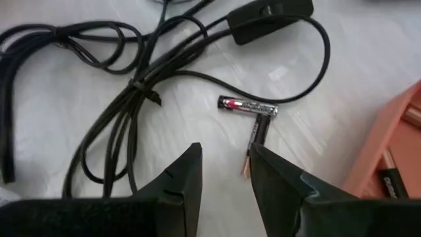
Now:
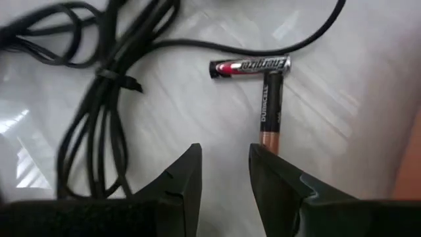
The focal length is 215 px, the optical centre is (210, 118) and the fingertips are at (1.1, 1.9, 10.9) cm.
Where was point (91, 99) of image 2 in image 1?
[119, 102]
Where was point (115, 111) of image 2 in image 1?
[136, 115]
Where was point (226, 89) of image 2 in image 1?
[227, 118]
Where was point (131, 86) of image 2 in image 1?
[154, 99]
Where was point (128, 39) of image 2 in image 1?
[163, 62]
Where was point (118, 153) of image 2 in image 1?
[129, 147]
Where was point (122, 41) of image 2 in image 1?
[156, 64]
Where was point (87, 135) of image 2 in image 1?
[112, 127]
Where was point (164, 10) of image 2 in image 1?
[197, 46]
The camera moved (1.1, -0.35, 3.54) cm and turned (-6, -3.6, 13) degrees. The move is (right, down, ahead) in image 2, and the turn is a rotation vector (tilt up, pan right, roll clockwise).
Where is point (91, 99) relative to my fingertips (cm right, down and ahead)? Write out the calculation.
In image 1: (119, 102)
Lens distortion: small
Corrected for the turn = (119, 102) rotated by (6, 3.6, -13) degrees = (130, 99)
Parallax in x = 130 - 91 = 39 px
Pixels from centre = 130 - 210 = -80 px
Depth = (focal length * move right - pixels from centre * move ahead) / parallax = (215 * 1.1 - (-80) * 3.54) / 39 = (236.5 - (-283.2)) / 39 = 519.7 / 39 = 13.3 cm
Right of the camera = (x - centre x) * depth / focal length = (91 - 210) * 13.3 / 215 = -7.4 cm
Down from the camera = (y - centre y) * depth / focal length = (99 - 118) * 13.3 / 215 = -1.2 cm
Offset = (right, down, depth) - fingertips = (-7.4, -1.2, 13.3) - (1.1, 1.9, 10.9) = (-8.5, -3.1, 2.4) cm
Between the fingers? no
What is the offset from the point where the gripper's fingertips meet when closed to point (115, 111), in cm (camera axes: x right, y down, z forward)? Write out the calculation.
In image 1: (136, 115)
Lens distortion: small
Corrected for the turn = (136, 115) rotated by (6, 3.6, -13) degrees = (149, 108)
Parallax in x = 149 - 115 = 34 px
Pixels from centre = 149 - 210 = -61 px
Depth = (focal length * move right - pixels from centre * move ahead) / parallax = (215 * 1.1 - (-61) * 3.54) / 34 = (236.5 - (-215.94)) / 34 = 452.44 / 34 = 13.3 cm
Right of the camera = (x - centre x) * depth / focal length = (115 - 210) * 13.3 / 215 = -5.9 cm
Down from the camera = (y - centre y) * depth / focal length = (111 - 118) * 13.3 / 215 = -0.4 cm
Offset = (right, down, depth) - fingertips = (-5.9, -0.4, 13.3) - (1.1, 1.9, 10.9) = (-7.0, -2.3, 2.4) cm
Between the fingers? no
